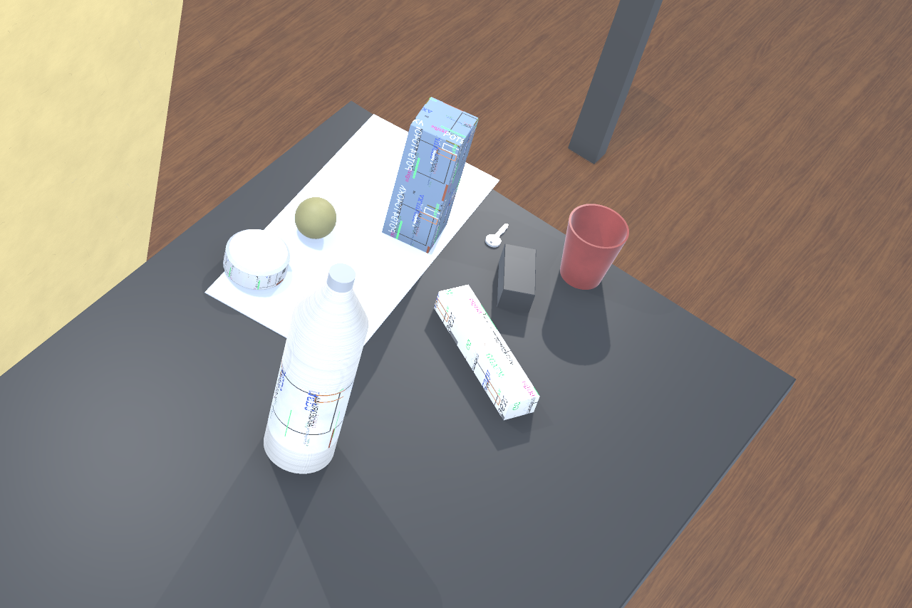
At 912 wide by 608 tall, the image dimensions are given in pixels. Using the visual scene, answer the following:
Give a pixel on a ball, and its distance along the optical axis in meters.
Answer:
(315, 218), 2.505 meters

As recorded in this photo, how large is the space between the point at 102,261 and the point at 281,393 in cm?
102.2

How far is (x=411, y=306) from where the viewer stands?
2.502 m

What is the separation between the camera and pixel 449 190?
2.511m

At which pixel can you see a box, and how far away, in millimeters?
[486,352], 2428 millimeters

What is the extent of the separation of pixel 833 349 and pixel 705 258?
328mm

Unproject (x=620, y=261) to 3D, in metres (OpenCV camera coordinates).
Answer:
(0.339, -0.087, 3.860)

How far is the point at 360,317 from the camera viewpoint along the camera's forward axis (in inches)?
83.49

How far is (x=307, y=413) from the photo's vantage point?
2190mm

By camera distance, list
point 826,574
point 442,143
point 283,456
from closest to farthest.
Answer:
point 283,456 → point 442,143 → point 826,574

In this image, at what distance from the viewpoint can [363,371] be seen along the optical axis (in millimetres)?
2405

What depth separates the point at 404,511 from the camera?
2.269m

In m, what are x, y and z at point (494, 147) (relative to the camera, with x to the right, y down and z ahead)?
(0.082, -0.336, 4.016)

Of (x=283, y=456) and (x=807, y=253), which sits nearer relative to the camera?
(x=283, y=456)

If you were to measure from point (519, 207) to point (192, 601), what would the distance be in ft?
2.726

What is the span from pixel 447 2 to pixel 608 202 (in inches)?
26.93

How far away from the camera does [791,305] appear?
3882 mm

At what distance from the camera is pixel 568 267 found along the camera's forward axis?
8.447 feet
